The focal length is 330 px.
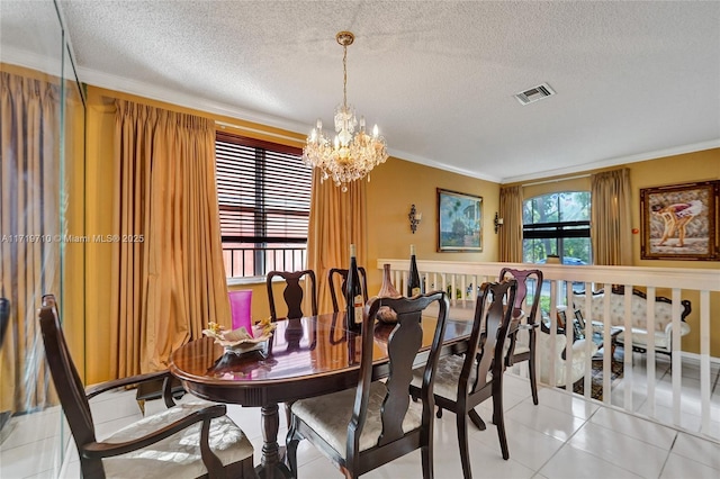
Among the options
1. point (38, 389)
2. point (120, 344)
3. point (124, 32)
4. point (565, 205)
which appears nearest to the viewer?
point (38, 389)

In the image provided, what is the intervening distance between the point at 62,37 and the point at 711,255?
704 cm

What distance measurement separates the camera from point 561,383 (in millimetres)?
3100

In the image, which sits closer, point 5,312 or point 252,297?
point 5,312

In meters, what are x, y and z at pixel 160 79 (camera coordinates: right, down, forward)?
(-1.72, -1.38, 2.80)

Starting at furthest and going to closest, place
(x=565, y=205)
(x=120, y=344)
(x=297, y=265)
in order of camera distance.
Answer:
1. (x=565, y=205)
2. (x=297, y=265)
3. (x=120, y=344)

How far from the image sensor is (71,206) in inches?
90.4

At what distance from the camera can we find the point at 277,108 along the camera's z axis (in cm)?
342

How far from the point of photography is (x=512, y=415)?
2.35 meters

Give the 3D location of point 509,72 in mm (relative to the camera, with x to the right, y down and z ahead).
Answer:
(1236, -1386, 2705)

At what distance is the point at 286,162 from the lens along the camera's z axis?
12.7 ft

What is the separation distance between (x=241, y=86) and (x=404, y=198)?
2806mm

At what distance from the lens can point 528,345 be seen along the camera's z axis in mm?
2846

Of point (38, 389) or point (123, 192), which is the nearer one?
point (38, 389)

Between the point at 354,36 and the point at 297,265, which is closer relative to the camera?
the point at 354,36

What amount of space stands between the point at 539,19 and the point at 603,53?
0.74m

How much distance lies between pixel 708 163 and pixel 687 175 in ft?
0.77

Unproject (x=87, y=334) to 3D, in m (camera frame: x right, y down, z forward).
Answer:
(-2.23, 0.78, 2.67)

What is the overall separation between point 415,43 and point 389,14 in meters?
0.37

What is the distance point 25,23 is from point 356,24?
1.65 metres

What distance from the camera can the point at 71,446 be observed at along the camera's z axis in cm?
200

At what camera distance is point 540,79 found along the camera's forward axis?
280 centimetres

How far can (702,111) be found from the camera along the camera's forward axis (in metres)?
3.41
